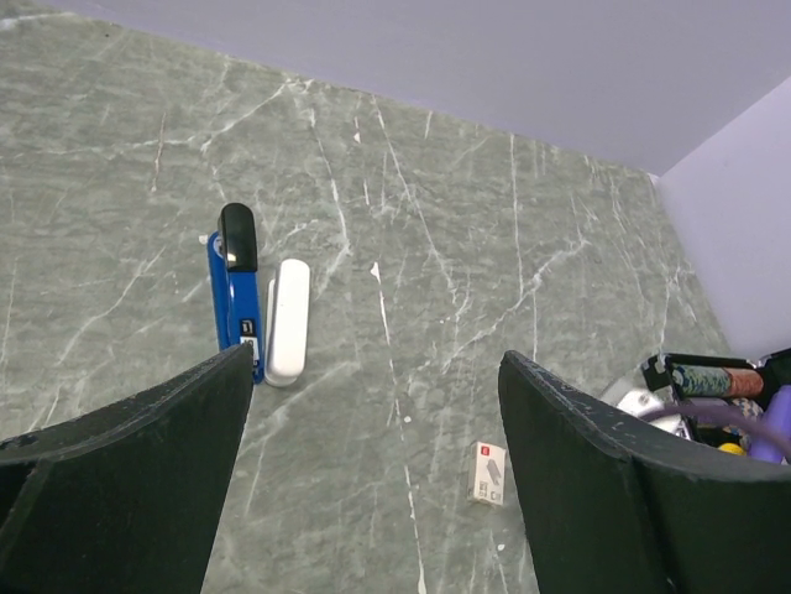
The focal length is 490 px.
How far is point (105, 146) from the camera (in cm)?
45.7
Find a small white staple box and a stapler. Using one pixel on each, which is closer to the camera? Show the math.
Small white staple box: at (490, 473), depth ≈ 45.0 cm
Stapler: at (286, 319), depth ≈ 40.6 cm
Comparison: 40.6 < 45.0
Answer: stapler
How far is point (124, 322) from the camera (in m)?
0.39
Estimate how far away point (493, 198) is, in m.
0.67
